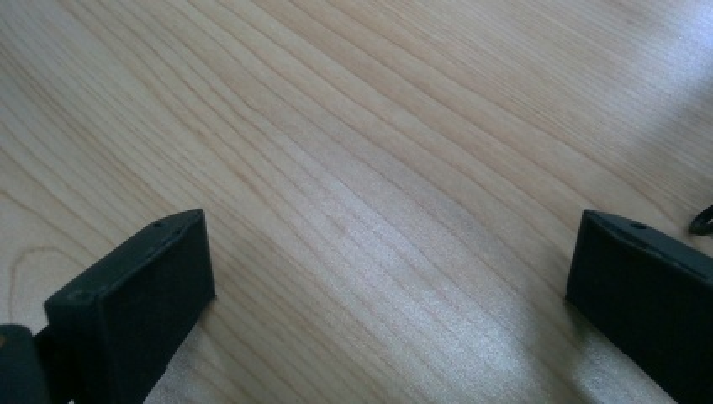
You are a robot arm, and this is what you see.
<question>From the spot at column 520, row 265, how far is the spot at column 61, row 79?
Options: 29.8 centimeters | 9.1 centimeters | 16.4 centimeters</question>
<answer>16.4 centimeters</answer>
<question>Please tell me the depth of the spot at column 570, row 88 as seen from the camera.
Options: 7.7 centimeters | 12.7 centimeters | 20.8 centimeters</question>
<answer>12.7 centimeters</answer>
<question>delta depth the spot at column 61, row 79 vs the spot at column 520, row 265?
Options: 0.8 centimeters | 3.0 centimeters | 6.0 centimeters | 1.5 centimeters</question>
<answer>3.0 centimeters</answer>
